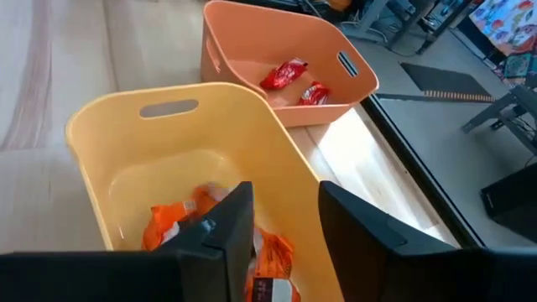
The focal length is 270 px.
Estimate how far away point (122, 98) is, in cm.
18.5
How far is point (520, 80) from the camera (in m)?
3.452
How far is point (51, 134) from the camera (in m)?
0.229
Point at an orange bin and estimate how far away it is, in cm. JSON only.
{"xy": [256, 36], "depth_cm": 36.4}
